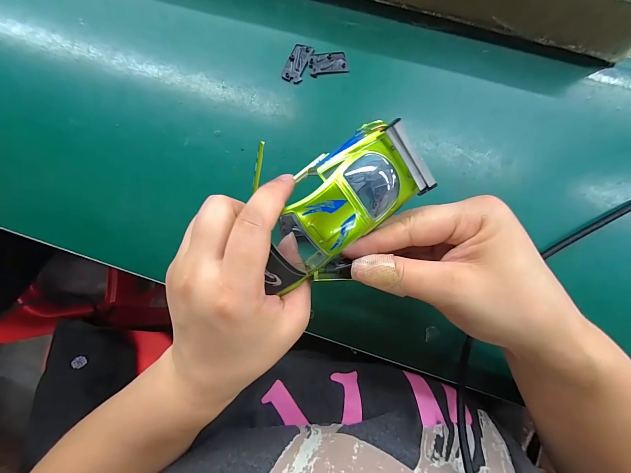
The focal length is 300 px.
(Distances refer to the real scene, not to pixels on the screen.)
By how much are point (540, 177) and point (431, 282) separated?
169 millimetres

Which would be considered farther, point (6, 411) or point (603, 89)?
point (6, 411)

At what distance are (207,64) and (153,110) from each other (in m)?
0.06

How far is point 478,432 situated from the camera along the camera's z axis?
220 millimetres

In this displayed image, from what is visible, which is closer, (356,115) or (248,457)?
(248,457)

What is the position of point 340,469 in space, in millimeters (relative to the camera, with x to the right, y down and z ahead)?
(15, 141, 181)

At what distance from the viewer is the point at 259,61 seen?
0.26 metres

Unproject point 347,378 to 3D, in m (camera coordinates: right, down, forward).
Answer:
(0.027, 0.119, 0.252)

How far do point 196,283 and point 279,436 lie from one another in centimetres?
12.9

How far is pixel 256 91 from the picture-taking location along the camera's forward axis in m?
0.26

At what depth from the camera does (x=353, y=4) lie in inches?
10.08

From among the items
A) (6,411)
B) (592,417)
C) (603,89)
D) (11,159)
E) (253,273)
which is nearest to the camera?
(253,273)

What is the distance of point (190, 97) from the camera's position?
0.27 meters

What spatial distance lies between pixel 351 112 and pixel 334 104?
0.02 m

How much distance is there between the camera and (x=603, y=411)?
16.1 cm

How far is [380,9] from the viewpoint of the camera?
256 mm

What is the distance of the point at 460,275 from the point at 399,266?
31mm

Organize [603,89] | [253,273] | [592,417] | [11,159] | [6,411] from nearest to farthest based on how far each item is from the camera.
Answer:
1. [253,273]
2. [592,417]
3. [603,89]
4. [11,159]
5. [6,411]

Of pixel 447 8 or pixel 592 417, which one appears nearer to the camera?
pixel 592 417

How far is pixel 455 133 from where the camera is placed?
0.25 meters

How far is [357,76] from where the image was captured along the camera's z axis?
0.26 metres

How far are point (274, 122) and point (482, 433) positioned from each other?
294 millimetres

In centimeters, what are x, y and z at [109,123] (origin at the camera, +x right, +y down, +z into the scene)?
(-18.9, -10.4, 27.4)
